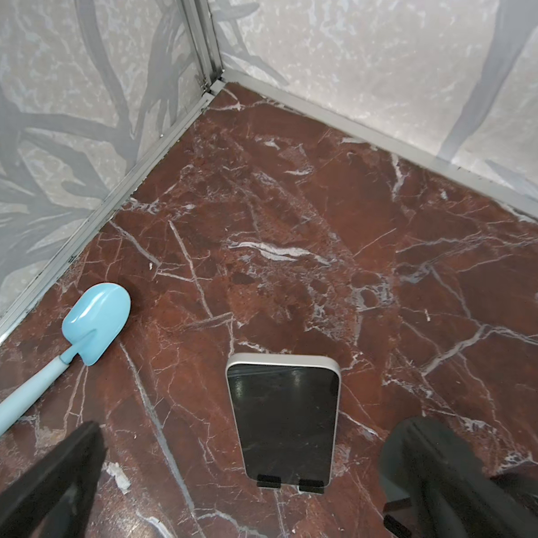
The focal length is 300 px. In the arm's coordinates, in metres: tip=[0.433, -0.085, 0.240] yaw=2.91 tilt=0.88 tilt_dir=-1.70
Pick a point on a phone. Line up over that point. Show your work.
Phone: pixel (284, 389)
Where the gripper would land: (269, 422)
Error right in the picture ≈ 0.011 m
Error up in the picture ≈ 0.019 m
Picture right, in the arm's axes = (cos(yaw), sin(yaw)) = (cos(2.91), sin(2.91)) = (-0.973, 0.230)
Picture up, in the arm's axes = (-sin(yaw), cos(yaw)) = (-0.230, -0.973)
Move = error right * picture right + error up * picture up = 0.011 * (-0.973, 0.230) + 0.019 * (-0.230, -0.973) = (-0.015, -0.016) m
New position = tip + move = (0.433, -0.085) + (-0.015, -0.016) = (0.418, -0.101) m
Distance to move = sqrt((-0.015)^2 + (-0.016)^2) = 0.022 m
Already lined up (within 0.02 m)? 0.022 >= 0.02, so no
